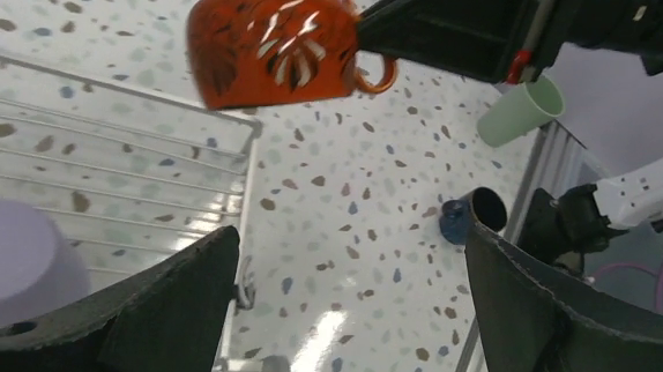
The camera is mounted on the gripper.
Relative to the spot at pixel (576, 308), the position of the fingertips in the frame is higher.
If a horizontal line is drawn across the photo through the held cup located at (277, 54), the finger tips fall below it.
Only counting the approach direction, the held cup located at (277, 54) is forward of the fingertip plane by 8 centimeters.
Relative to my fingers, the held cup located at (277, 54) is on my left.
